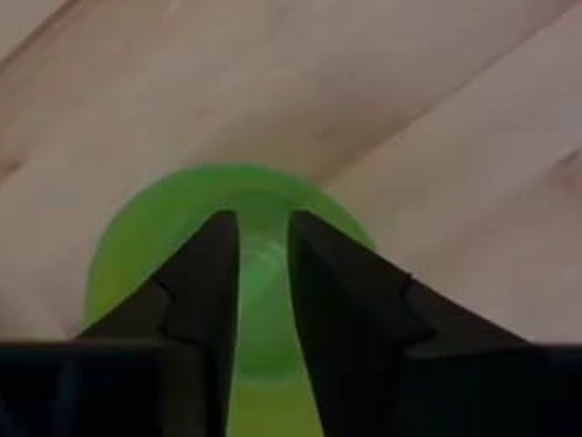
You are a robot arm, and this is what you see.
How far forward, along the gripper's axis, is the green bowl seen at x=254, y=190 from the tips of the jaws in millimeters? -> 130
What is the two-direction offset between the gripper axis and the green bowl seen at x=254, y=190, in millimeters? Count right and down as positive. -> 6, 49
